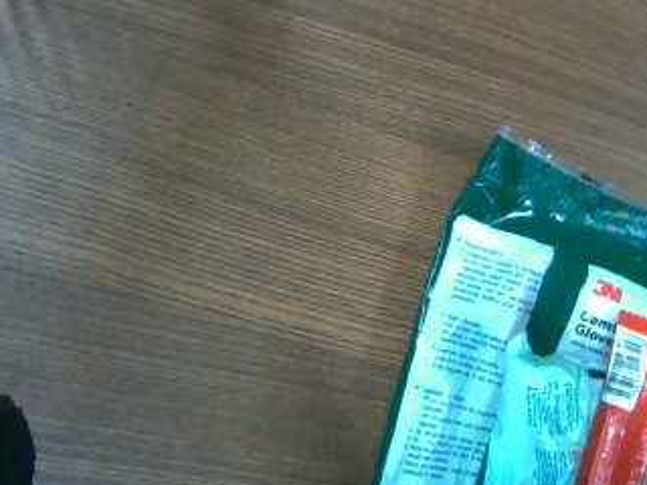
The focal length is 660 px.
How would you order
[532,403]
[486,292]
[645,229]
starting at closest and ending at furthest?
[532,403], [486,292], [645,229]

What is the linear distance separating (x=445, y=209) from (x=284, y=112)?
88 millimetres

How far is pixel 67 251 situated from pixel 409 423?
16.0 centimetres

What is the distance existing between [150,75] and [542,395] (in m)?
0.215

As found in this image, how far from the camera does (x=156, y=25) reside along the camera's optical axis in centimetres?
28.8

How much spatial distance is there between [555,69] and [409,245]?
11.8cm

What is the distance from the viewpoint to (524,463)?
0.274 m

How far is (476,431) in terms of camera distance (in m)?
0.292

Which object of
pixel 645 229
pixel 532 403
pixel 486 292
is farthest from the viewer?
pixel 645 229

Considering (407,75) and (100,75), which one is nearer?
(100,75)

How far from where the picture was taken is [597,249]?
12.10 inches

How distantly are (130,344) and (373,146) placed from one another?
135 millimetres

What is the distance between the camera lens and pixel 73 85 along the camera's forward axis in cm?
28.3

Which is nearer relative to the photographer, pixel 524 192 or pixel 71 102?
pixel 71 102

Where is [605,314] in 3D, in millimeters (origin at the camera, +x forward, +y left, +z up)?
(298, -133, -34)

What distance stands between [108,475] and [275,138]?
156 mm

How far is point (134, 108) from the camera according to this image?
287 mm

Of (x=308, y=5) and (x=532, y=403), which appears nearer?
(x=532, y=403)

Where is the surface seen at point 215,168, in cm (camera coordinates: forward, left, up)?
(29.2, 4.6, 3.2)

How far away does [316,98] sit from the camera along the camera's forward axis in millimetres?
299

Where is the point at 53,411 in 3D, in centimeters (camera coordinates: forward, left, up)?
(9.8, 3.7, -2.3)

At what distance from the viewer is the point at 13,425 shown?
3.61 inches

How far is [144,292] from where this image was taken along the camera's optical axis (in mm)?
287
